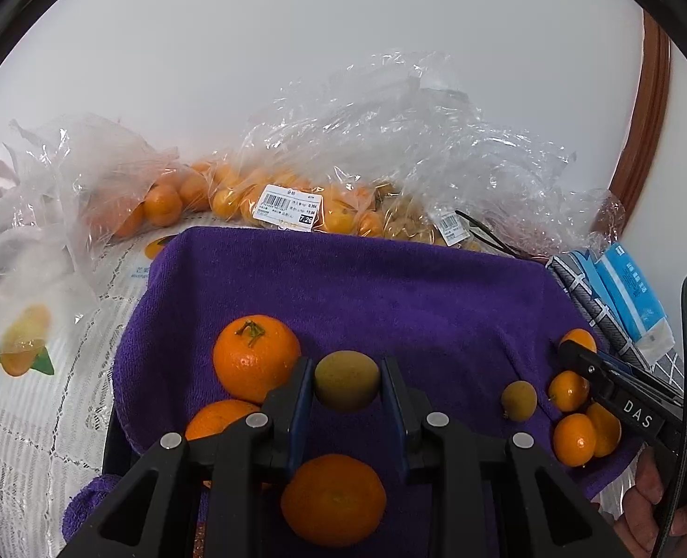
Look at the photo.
Query: is the spot at (532, 287) behind the spot at (528, 151) depth-wise
Answer yes or no.
Result: No.
Query: The spot at (141, 107) — depth? Tell me briefly.
Result: Roughly 237 mm from the viewpoint.
Query: In this picture, how far from the camera is the spot at (271, 72)? Tell me briefly.
Result: Estimated at 253 mm.
Query: Please report the distance between the lens and the spot at (127, 209). Tell me briefly.
Result: Depth: 179 mm.
Query: Okay, the spot at (361, 180) versus the spot at (482, 304): which one's closer to the camera? Tell me briefly.
Result: The spot at (482, 304), it seems.
